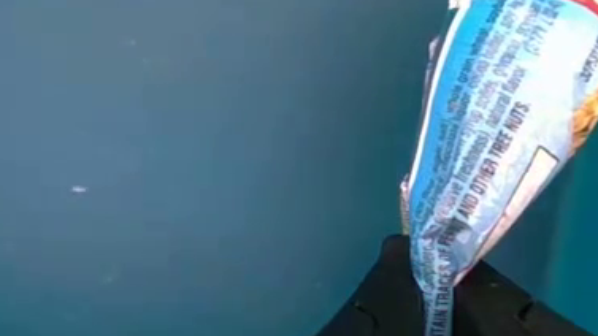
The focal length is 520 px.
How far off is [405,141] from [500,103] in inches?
2.47

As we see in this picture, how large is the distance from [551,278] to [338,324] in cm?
9.5

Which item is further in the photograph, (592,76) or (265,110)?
(265,110)

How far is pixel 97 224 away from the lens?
156mm

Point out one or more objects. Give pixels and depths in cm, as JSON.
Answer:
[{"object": "granola bar", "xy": [522, 105], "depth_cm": 7.1}]

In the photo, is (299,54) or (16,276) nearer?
(299,54)

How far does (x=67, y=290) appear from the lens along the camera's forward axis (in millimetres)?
163

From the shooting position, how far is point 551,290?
13.5 centimetres

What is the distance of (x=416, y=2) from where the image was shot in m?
0.126

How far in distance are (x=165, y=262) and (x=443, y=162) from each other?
0.339 ft

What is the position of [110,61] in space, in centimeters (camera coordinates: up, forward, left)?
(2.8, 14.4, 4.9)

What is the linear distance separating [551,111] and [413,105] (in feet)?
0.206

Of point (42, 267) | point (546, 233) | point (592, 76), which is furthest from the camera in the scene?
point (42, 267)

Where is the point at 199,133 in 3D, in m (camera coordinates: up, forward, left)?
(0.009, 0.144, 0.026)

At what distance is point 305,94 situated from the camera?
0.449 ft

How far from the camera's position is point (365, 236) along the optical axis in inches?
5.63

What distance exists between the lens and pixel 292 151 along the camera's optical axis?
0.463 ft

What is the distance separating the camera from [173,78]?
142 mm
